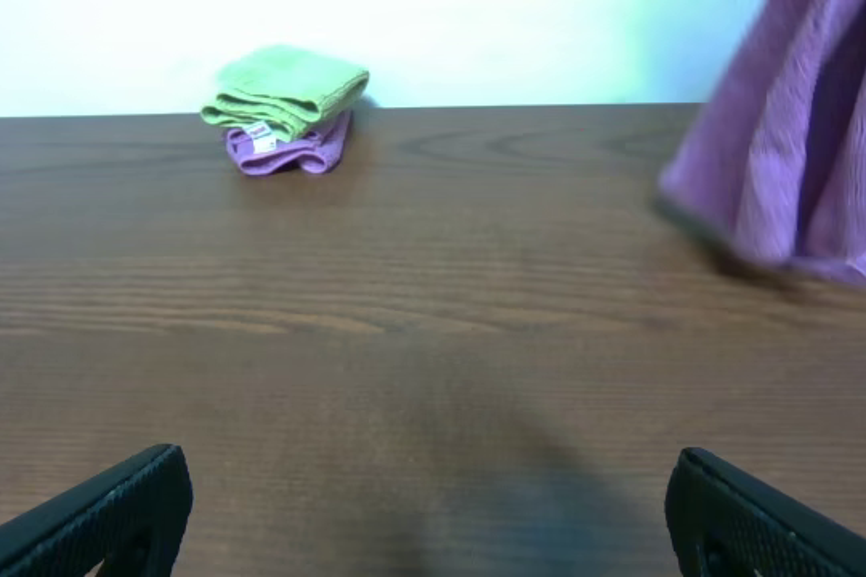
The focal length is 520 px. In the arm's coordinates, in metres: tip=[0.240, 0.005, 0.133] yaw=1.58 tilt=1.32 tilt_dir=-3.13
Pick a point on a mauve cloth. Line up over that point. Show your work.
Mauve cloth: pixel (315, 151)
Spot straight below the gripper: below the image
Offset right in the image ≈ -0.100 m
Offset up in the image ≈ 0.380 m
Image right, in the arm's axes = (cos(yaw), sin(yaw)) = (cos(1.58), sin(1.58)) = (-0.009, 1.000)
Image up, in the arm's axes = (-sin(yaw), cos(yaw)) = (-1.000, -0.009)
Move = offset right * image right + offset up * image up = -0.100 * (-0.009, 1.000) + 0.380 * (-1.000, -0.009) = (-0.379, -0.103) m
New position = tip + move = (0.240, 0.005) + (-0.379, -0.103) = (-0.139, -0.098) m
Distance to move = sqrt((-0.379)^2 + (-0.103)^2) = 0.393 m
Already lined up (within 0.02 m)? 0.393 >= 0.02, so no
